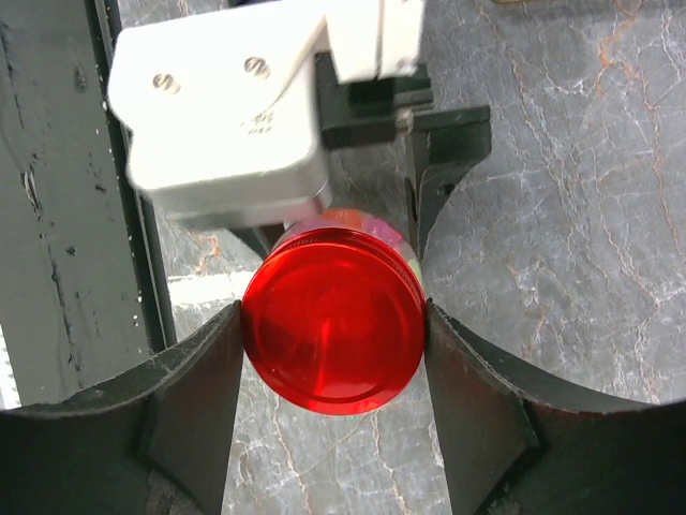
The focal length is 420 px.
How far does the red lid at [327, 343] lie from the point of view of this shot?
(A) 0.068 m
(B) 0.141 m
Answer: B
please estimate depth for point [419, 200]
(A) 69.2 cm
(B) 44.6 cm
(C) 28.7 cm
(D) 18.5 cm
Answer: D
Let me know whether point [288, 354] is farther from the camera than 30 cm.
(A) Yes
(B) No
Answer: B
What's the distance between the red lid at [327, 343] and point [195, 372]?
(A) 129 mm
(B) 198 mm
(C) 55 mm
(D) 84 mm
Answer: C
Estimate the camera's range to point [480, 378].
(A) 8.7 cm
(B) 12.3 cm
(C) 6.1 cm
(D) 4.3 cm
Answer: A
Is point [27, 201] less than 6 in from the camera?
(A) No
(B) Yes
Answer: A
